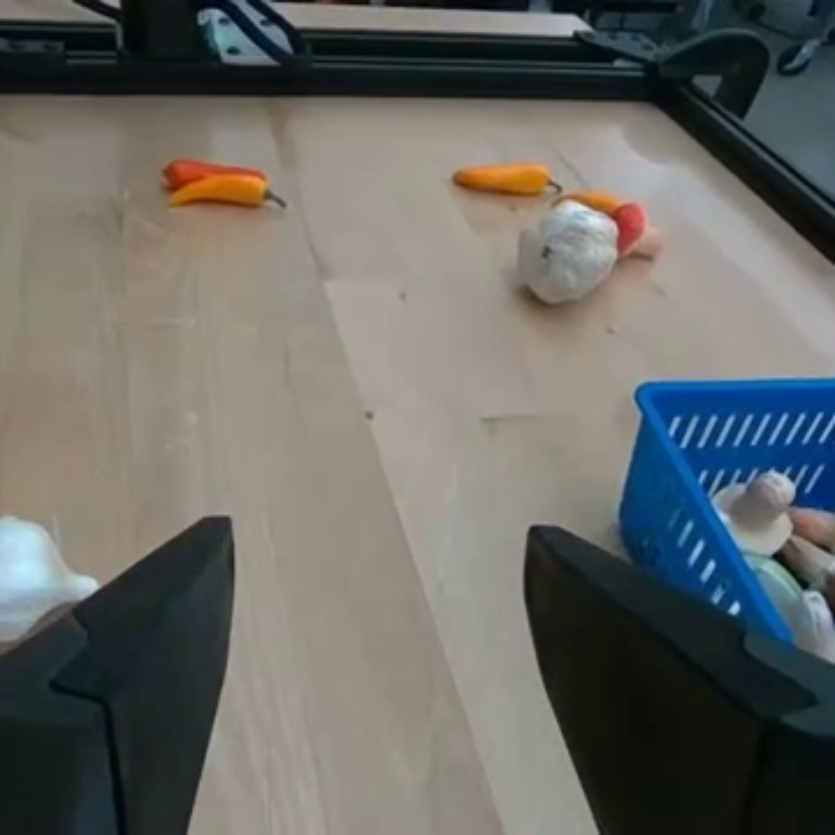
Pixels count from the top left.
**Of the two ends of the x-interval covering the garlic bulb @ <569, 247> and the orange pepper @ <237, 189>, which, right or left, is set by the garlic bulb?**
right

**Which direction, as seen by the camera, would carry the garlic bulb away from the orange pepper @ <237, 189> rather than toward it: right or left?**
right

